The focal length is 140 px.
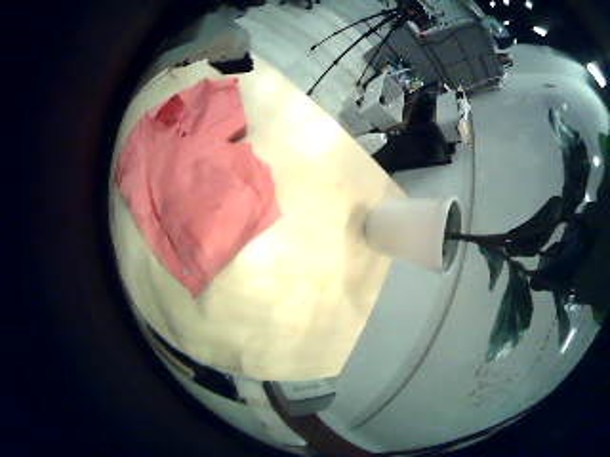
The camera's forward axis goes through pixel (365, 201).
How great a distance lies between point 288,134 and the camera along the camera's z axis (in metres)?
0.254

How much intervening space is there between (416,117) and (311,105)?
1.210 meters

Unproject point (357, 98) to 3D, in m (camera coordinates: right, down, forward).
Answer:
(-0.091, -1.100, 1.313)

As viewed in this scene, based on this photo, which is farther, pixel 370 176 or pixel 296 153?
pixel 370 176

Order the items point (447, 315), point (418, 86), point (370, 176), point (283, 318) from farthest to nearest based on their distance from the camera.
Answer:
point (418, 86) > point (447, 315) > point (370, 176) > point (283, 318)

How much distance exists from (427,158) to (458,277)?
89.4 cm

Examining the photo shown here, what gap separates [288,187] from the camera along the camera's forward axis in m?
0.261

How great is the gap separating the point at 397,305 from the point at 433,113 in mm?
1308

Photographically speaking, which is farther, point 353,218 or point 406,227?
point 353,218

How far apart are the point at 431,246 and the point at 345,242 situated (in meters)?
0.204

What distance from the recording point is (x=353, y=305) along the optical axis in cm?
36.6

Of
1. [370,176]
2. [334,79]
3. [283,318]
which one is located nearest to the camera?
[283,318]

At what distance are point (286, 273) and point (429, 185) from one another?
3.703 ft

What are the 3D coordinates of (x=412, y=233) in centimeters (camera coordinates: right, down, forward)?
(9.6, 6.6, 28.2)

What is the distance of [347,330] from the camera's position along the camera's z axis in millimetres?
350

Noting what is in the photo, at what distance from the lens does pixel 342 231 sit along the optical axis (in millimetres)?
345

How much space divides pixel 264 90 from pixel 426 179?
1.196 meters

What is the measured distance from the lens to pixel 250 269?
0.676ft

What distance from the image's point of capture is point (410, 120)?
116.4cm

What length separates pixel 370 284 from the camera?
0.411m

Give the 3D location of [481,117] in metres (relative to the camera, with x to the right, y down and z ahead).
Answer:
(1.106, -0.809, 0.995)

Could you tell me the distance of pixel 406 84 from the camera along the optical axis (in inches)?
46.59
